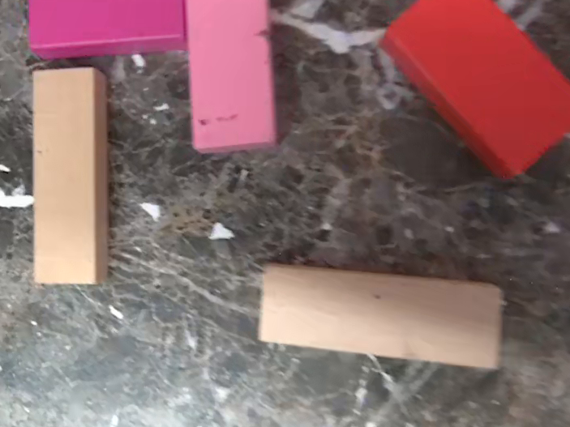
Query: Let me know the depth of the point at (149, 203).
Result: Approximately 20.5 cm.
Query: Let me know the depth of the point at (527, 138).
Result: Approximately 19.1 cm.
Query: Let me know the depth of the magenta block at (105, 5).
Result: Approximately 19.1 cm.
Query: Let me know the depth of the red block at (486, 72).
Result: Approximately 19.1 cm.
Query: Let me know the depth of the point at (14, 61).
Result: Approximately 20.6 cm.
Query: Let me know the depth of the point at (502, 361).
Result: Approximately 20.5 cm.
